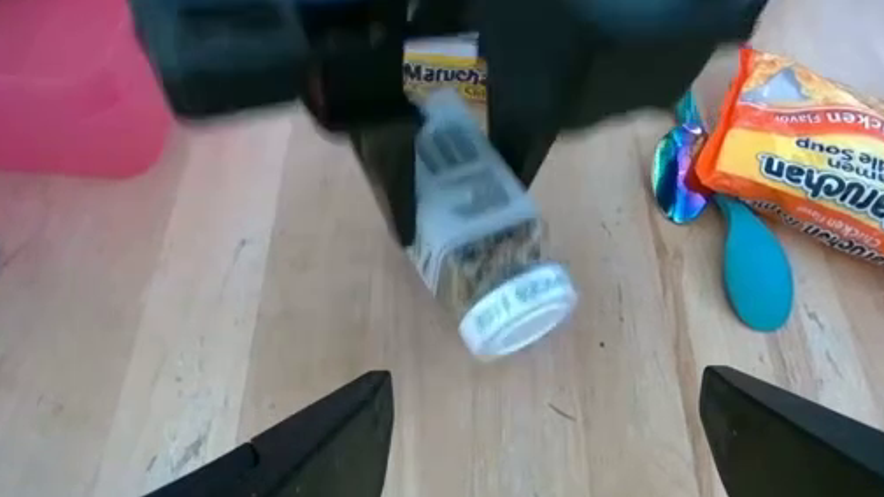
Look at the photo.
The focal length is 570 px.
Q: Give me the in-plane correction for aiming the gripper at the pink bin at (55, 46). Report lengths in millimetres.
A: About 244 millimeters to the left and 73 millimeters up.
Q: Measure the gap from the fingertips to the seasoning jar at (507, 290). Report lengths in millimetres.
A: About 83 millimeters from the seasoning jar at (507, 290).
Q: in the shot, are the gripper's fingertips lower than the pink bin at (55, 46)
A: Yes.
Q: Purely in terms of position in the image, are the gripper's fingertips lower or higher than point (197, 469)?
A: In the image, the gripper's fingertips appear higher than point (197, 469).
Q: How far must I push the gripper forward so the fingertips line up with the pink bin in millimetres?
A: Around 228 millimeters forward.
